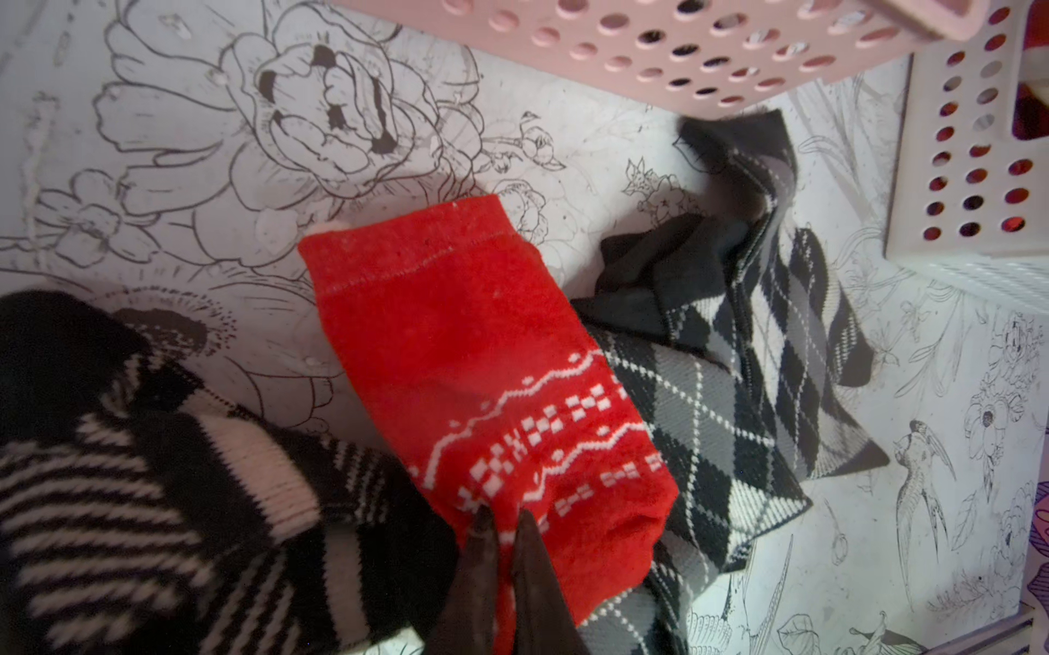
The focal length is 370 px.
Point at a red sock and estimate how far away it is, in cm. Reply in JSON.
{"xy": [500, 408], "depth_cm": 10.1}
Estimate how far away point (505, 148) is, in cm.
14.2
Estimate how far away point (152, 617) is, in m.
0.058
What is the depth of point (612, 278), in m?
0.148
